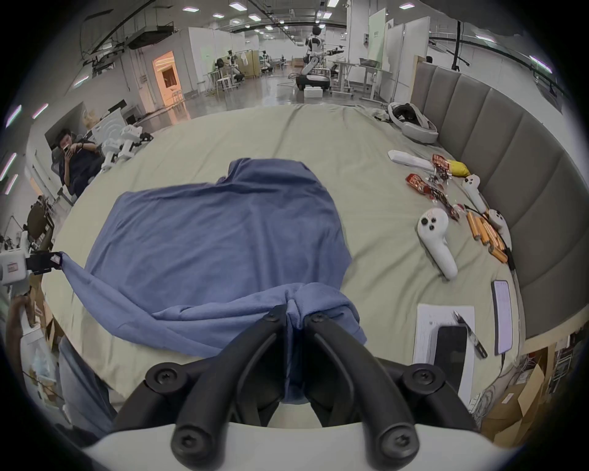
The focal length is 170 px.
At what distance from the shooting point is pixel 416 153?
43.1 cm

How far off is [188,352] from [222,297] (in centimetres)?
9.4

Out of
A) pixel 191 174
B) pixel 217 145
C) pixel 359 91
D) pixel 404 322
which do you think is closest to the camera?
pixel 404 322

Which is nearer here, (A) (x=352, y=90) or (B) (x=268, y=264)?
(B) (x=268, y=264)

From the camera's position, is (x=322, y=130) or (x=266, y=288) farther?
(x=322, y=130)

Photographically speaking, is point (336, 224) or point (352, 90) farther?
point (352, 90)

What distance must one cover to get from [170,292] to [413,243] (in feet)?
1.38

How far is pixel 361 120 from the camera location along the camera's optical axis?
0.57 metres

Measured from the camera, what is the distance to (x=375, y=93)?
268.0 centimetres

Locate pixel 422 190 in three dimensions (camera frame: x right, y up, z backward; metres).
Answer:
(0.304, 0.108, -0.333)

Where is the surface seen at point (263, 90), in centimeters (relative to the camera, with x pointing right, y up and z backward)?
(-72.9, 346.5, -319.0)

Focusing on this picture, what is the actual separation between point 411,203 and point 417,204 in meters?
0.02

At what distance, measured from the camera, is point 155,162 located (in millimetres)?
477

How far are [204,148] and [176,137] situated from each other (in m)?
0.32

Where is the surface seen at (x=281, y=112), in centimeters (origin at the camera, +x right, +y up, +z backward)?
(-5.7, 54.3, -64.0)

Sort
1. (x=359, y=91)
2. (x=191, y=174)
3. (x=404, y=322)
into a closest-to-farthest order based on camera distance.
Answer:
(x=404, y=322) < (x=191, y=174) < (x=359, y=91)

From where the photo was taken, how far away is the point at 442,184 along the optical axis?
1.140 feet

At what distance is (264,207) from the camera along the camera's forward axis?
313 mm

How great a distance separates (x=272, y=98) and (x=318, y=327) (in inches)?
145.37

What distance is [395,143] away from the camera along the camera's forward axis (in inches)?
18.28

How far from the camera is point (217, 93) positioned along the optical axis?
3.59m

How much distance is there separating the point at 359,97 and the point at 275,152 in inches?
143.65

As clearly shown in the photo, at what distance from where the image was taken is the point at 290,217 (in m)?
0.30
